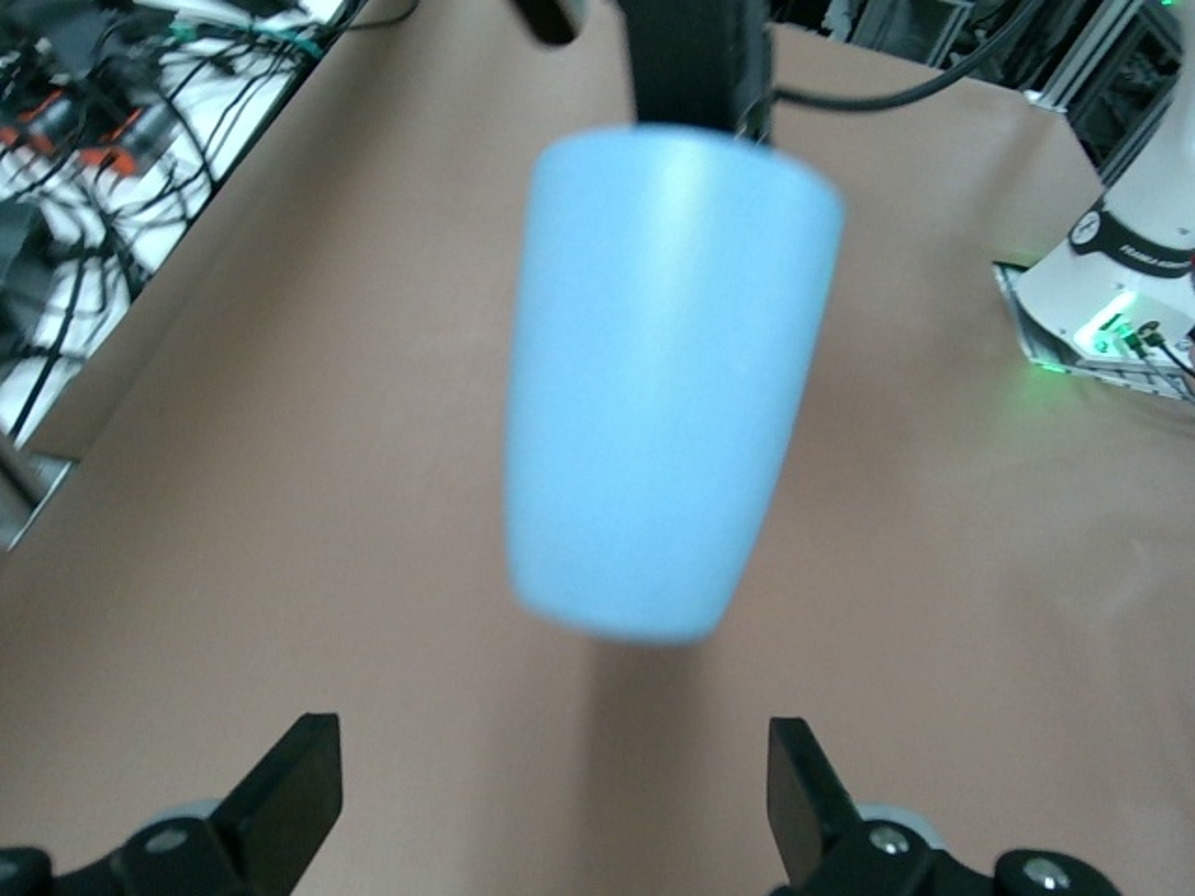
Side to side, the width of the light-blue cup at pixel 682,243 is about 0.066 meters.
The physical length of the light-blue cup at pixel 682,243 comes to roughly 0.107 meters.
